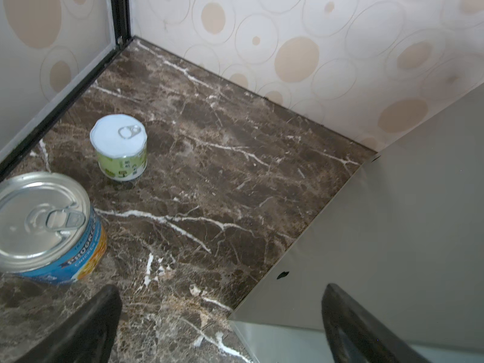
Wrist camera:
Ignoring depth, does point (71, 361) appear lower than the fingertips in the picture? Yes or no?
Yes.
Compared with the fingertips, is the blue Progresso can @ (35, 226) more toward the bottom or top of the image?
Top.
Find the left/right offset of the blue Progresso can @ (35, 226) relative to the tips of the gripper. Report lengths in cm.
left: 16.0
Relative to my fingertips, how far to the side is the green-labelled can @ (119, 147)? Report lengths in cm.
left: 14.0
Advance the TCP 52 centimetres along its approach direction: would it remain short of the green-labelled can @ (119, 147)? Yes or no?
No.
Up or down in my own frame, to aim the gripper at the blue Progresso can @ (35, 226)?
down
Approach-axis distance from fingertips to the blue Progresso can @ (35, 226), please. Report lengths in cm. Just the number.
8.4
